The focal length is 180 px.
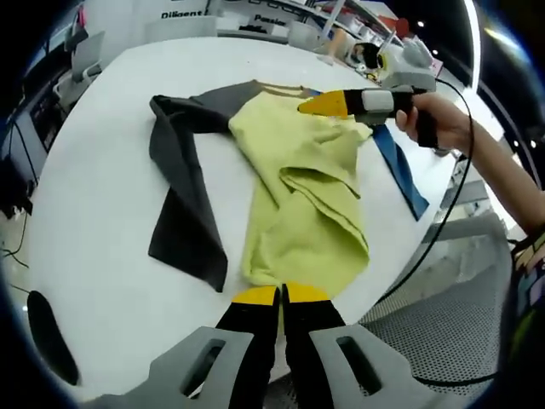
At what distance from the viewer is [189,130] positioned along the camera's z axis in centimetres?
18.7

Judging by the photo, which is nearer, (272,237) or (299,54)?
(272,237)

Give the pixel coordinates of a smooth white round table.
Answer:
(94, 204)

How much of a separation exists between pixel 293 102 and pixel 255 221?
9.88 inches

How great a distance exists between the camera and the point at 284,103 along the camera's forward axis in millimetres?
287

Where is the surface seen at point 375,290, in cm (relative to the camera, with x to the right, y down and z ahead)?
(10.6, 9.2, 15.7)

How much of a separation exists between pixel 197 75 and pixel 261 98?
166mm

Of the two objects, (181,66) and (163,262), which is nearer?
(163,262)

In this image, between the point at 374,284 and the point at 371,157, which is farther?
the point at 371,157

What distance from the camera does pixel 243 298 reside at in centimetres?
9.1

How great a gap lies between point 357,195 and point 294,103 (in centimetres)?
20.6

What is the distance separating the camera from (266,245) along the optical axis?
0.141 meters

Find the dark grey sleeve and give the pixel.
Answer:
(183, 204)

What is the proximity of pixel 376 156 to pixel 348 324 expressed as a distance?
29.1 centimetres

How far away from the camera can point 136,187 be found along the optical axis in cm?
13.9

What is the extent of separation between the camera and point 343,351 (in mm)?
50

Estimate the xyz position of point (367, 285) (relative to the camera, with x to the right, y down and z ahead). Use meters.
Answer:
(0.095, 0.085, 0.157)

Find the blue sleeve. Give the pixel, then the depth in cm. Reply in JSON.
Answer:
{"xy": [396, 169], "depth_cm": 29.0}

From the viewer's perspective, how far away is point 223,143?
19.9 cm

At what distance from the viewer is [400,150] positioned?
0.312 metres
